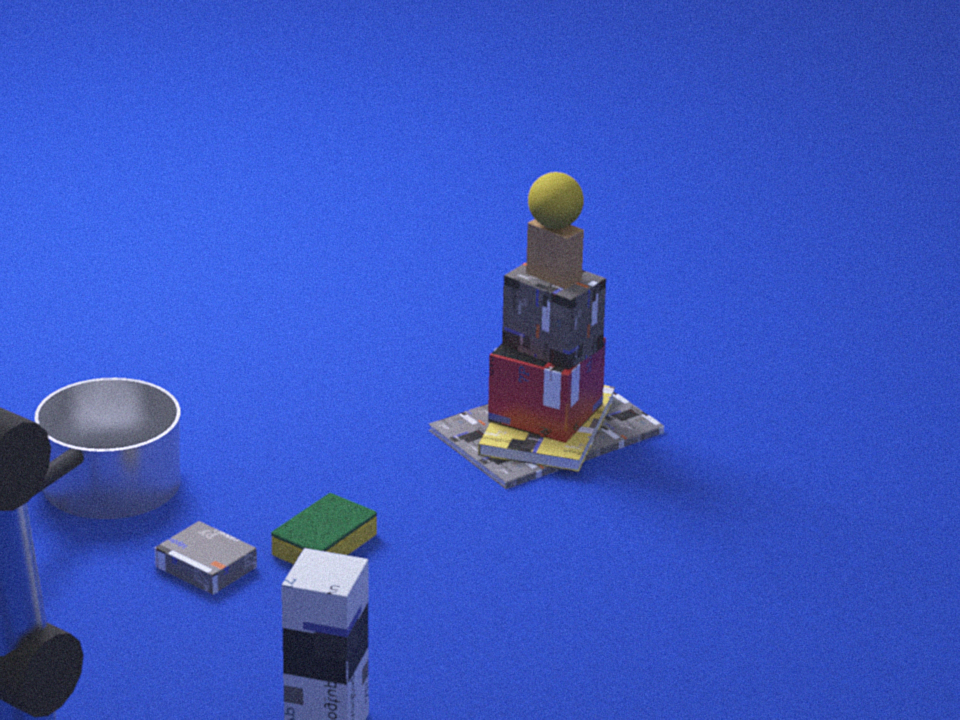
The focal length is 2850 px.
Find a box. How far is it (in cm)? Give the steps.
Position in the image: (555, 254)
Edges: (527, 253), (582, 255)
Span in pixels = sqrt((582 - 527)**2 + (255 - 253)**2) = 55 px
Physical span ~ 6.8 cm
Depth = focal length * physical span / span in pixels = 2850 * 6.8 / 55 = 352.4 cm
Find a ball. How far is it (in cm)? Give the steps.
Position in the image: (555, 200)
Edges: (556, 172), (556, 228)
Span in pixels = 228 - 172 = 56 px
Physical span ~ 6.6 cm
Depth = focal length * physical span / span in pixels = 2850 * 6.6 / 56 = 335.9 cm
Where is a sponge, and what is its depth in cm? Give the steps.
Position in the image: (325, 529)
Edges: (284, 560), (364, 506)
Span in pixels = sqrt((364 - 284)**2 + (560 - 506)**2) = 97 px
Physical span ~ 11.7 cm
Depth = focal length * physical span / span in pixels = 2850 * 11.7 / 97 = 343.8 cm
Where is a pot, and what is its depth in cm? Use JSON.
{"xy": [111, 426], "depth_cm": 346.2}
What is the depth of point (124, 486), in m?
3.318
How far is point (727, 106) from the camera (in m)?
4.398
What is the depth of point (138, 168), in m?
4.168
